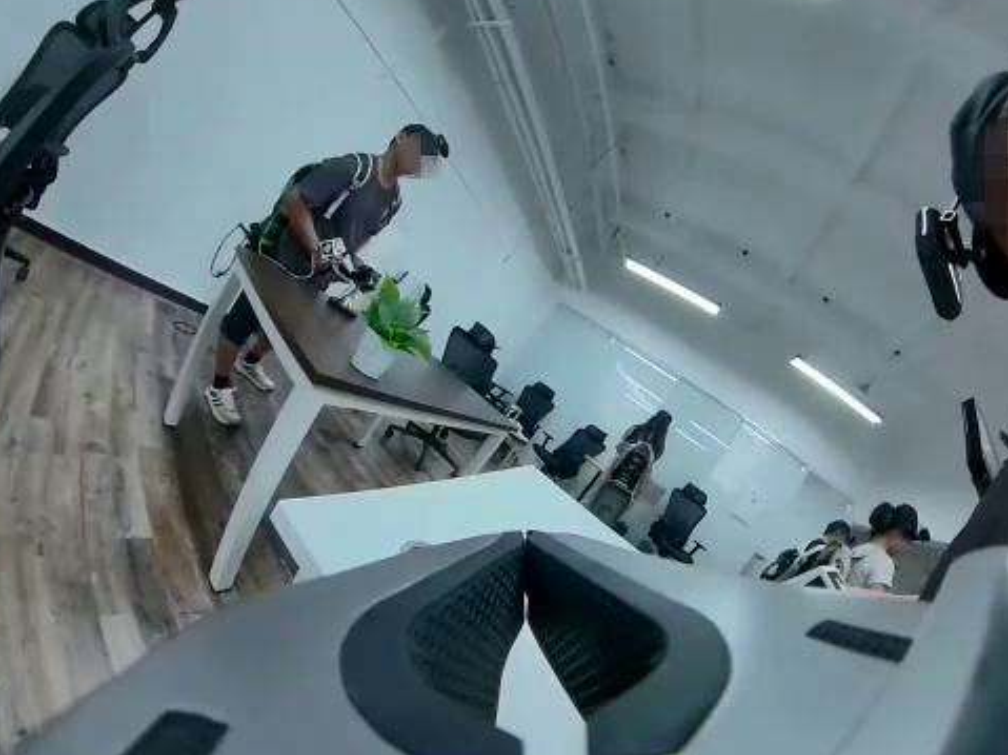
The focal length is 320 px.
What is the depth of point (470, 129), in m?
2.48
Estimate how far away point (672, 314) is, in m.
4.44
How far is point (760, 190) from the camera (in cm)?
243.0
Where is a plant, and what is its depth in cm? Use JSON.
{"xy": [396, 316], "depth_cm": 70.8}
